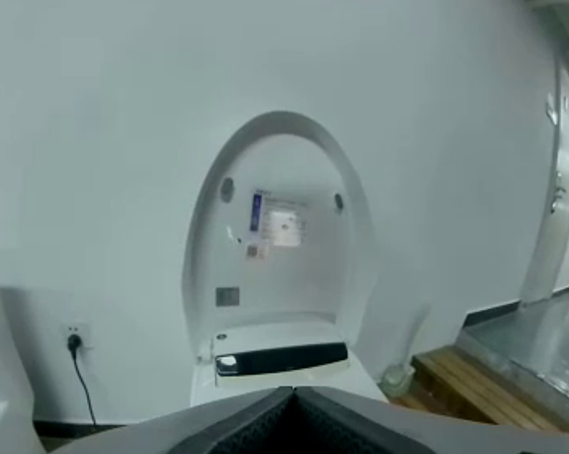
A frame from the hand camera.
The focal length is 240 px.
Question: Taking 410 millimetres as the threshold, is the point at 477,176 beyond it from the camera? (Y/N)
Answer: Y

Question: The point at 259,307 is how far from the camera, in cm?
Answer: It's 50.0 centimetres away.

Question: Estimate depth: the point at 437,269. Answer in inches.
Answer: The camera is 33.6 inches from the point at 437,269.

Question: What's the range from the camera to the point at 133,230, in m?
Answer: 0.507 metres from the camera.

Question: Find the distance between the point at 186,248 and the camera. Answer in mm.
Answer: The point at 186,248 sits about 443 millimetres away.

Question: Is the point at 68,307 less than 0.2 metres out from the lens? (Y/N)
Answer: N

